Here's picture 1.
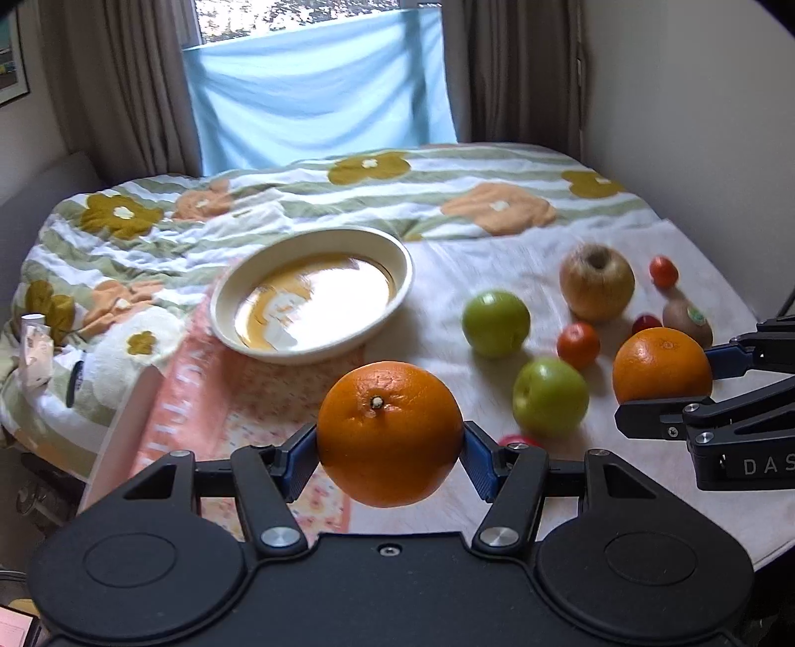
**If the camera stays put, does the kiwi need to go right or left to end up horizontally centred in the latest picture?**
left

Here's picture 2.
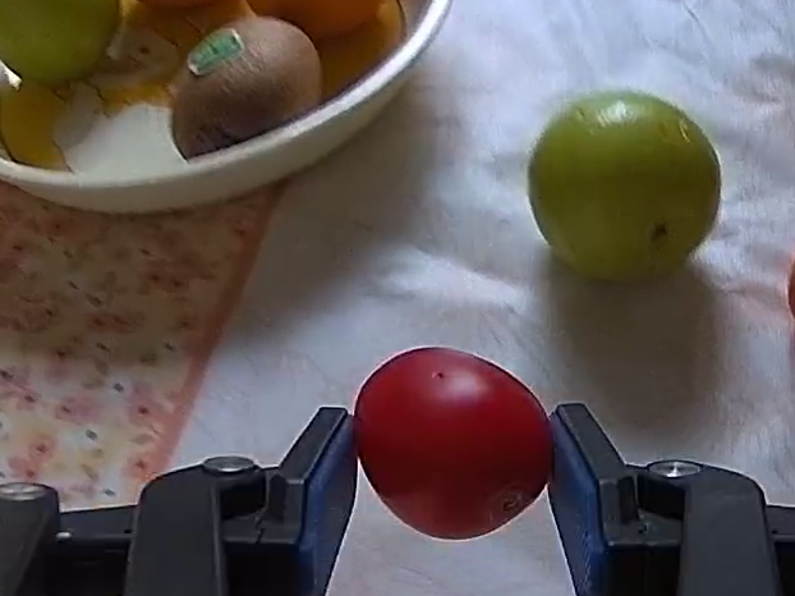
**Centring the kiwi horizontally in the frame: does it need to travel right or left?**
right

